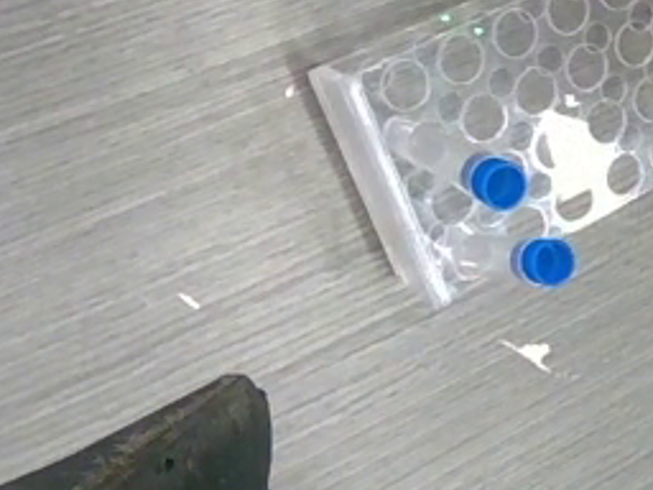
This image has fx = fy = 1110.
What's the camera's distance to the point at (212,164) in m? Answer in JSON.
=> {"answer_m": 0.344}
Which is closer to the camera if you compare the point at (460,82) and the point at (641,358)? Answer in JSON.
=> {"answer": "point at (460,82)"}
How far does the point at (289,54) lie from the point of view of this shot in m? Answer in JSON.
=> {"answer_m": 0.343}
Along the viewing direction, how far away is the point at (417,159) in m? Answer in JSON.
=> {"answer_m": 0.350}
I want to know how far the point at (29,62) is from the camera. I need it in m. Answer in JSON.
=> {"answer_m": 0.324}
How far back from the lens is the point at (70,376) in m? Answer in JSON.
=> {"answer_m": 0.347}
